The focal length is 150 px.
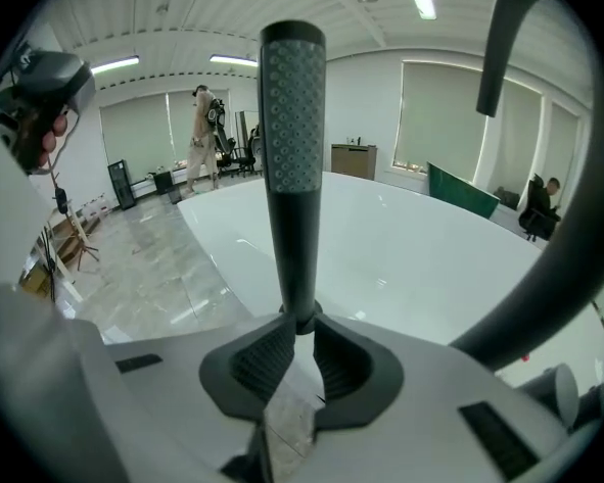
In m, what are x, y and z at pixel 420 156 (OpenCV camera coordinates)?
(2.305, -1.643, 2.316)

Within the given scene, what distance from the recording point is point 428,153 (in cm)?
217.9

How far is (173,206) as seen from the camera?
215.3cm

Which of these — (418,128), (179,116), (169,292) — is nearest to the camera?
(169,292)

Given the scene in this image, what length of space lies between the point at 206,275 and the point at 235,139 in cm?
447.7

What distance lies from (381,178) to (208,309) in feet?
11.793

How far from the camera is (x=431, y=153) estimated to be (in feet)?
6.997

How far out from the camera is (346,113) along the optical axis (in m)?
2.752

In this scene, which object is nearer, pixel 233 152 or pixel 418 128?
pixel 418 128

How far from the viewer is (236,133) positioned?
148.06 inches

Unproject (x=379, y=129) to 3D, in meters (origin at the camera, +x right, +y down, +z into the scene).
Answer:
(1.594, -2.309, 2.535)

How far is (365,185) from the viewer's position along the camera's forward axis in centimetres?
75.3

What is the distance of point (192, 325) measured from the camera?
69.3 centimetres

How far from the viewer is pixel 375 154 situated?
8.939ft

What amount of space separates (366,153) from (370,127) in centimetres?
83.0

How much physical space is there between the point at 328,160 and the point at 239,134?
274.1 cm

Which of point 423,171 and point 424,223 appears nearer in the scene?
point 424,223
